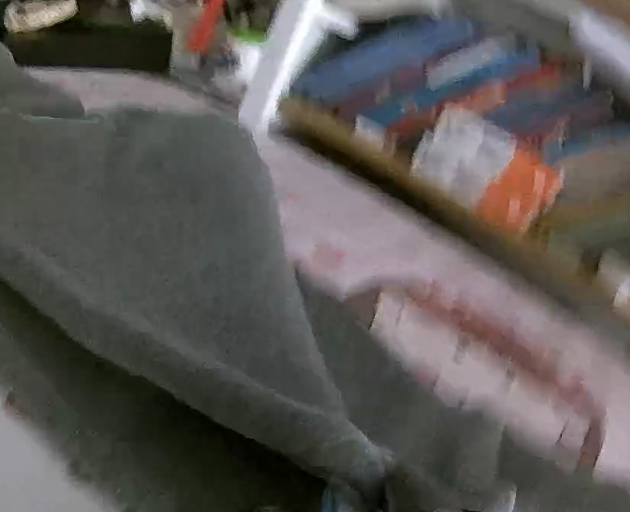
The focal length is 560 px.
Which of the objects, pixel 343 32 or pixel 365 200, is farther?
pixel 343 32

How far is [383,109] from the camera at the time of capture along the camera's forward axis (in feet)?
2.308

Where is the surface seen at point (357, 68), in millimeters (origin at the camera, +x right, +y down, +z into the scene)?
(52, -247, 719)

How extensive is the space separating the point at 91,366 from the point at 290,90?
60.1 centimetres

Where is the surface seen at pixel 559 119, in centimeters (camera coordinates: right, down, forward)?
(27.2, -16.4, 59.4)

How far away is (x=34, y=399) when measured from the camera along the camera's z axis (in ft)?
0.607

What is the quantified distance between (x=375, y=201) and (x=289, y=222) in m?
0.180

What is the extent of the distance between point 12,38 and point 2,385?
0.605m

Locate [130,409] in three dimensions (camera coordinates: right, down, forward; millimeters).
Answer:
(-66, 52, 189)

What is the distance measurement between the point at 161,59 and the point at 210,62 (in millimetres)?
80

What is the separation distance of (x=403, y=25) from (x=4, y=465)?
0.675m

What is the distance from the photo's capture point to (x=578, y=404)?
1.190 feet

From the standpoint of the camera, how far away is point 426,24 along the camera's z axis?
0.669m

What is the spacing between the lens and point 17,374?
19.3cm

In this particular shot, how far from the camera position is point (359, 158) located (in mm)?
664

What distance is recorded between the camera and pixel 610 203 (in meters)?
0.571

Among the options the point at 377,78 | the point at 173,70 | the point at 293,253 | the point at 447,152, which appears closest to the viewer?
the point at 293,253

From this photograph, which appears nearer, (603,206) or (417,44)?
(603,206)

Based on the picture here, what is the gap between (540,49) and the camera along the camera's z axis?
23.65 inches

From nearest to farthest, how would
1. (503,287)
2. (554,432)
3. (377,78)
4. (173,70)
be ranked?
(554,432) < (503,287) < (377,78) < (173,70)

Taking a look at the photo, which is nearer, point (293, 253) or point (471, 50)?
point (293, 253)

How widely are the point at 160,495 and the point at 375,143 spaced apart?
567 mm

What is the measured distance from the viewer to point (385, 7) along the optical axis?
0.644 m
